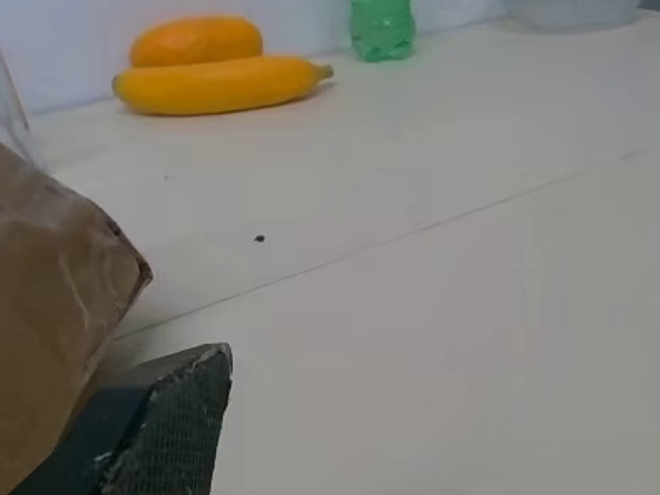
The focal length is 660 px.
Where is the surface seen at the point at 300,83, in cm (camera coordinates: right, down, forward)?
(-2.2, -12.6, 52.9)

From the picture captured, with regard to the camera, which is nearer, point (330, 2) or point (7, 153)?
point (7, 153)

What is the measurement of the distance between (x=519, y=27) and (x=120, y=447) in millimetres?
737

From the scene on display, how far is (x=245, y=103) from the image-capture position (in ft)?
1.718

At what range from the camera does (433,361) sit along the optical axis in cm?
21.1

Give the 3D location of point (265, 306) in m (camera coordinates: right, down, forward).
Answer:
(-0.025, 0.023, 0.258)

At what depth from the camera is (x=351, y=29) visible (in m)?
0.644

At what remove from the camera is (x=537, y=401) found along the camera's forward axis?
18.5 centimetres

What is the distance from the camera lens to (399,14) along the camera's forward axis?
2.036 feet

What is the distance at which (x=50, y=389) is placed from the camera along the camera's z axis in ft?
0.578

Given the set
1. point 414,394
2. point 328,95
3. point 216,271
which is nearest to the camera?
point 414,394

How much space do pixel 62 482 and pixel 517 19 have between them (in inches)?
28.64

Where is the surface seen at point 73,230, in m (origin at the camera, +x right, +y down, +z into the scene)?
(-0.077, -0.005, 0.209)

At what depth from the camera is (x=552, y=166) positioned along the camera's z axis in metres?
0.351

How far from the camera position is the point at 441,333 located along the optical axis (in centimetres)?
22.4

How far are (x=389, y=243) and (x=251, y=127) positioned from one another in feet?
0.741

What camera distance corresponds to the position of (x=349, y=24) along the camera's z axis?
645 mm

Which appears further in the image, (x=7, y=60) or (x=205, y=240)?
(x=7, y=60)

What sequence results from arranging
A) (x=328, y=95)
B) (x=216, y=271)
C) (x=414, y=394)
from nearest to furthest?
1. (x=414, y=394)
2. (x=216, y=271)
3. (x=328, y=95)

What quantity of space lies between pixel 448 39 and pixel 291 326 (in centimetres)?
54.3

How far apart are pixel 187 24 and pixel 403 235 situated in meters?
0.377

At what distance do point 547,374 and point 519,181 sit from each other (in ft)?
0.535

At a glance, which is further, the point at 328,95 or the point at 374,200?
the point at 328,95
